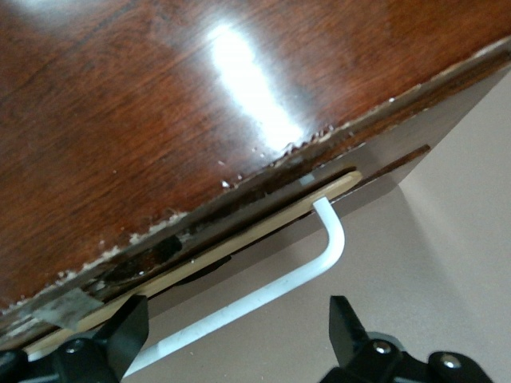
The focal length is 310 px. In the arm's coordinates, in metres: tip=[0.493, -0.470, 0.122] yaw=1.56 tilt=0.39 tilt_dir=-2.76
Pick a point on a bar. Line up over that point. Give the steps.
Bar: pixel (218, 317)
Where the gripper would land: (238, 311)
Gap right in the image ≈ -0.005 m
Gap up in the image ≈ 0.000 m
Image right, in the arm's axes = (cos(yaw), sin(yaw)) = (cos(1.56), sin(1.56)) = (0.011, 1.000)
Image up, in the arm's axes = (-sin(yaw), cos(yaw)) = (-1.000, 0.011)
Move = gap right · image right + gap up · image up = -0.005 · (0.011, 1.000) + 0.000 · (-1.000, 0.011) = (0.000, -0.005) m
New position = tip + move = (0.493, -0.470) + (0.000, -0.005) = (0.493, -0.475) m
Length of the move = √(0.000² + (-0.005)²) = 0.005 m
Lined up to begin with (within 0.02 m)? 0.005 < 0.02, so yes
